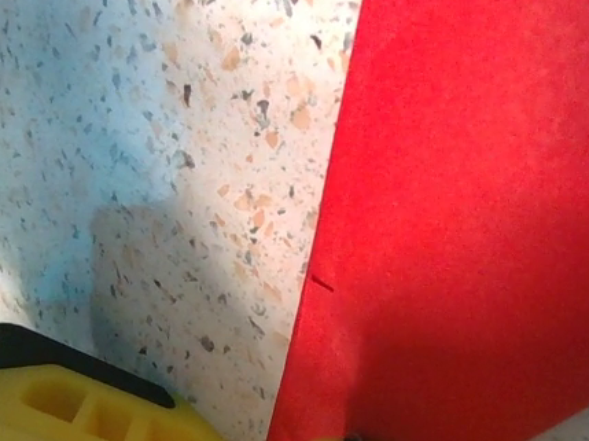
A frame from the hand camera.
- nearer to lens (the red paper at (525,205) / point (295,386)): The red paper at (525,205)
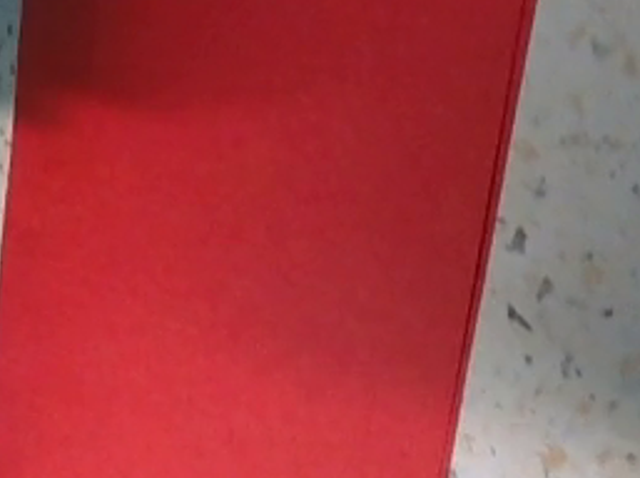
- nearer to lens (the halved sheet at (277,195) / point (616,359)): Point (616,359)
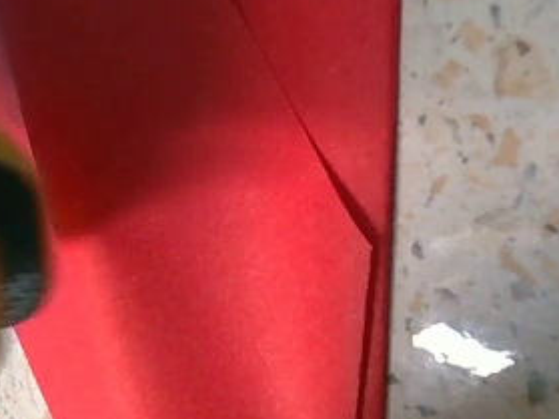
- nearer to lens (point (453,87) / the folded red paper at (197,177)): Point (453,87)
